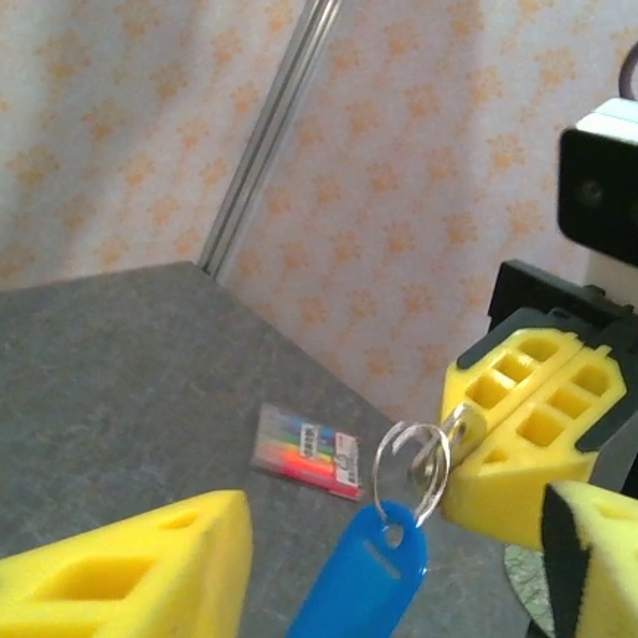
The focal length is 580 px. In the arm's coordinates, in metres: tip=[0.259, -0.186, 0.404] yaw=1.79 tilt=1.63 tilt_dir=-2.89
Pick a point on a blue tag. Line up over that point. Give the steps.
Blue tag: at (366, 584)
Spot straight below the gripper: below the picture
Offset right in the picture: about 0.011 m
Offset up in the picture: about 0.019 m
Picture right, in the arm's axes = (cos(yaw), sin(yaw)) = (cos(1.79), sin(1.79)) = (-0.217, 0.976)
Picture up, in the arm's axes = (-sin(yaw), cos(yaw)) = (-0.976, -0.217)
Move = offset right * picture right + offset up * picture up = 0.011 * (-0.217, 0.976) + 0.019 * (-0.976, -0.217) = (-0.021, 0.007) m
Target = tip + move = (0.259, -0.186) + (-0.021, 0.007) = (0.238, -0.179) m
Length of the move = sqrt((-0.021)^2 + 0.007^2) = 0.022 m
Already lined up (within 0.02 m)? 0.022 >= 0.02, so no
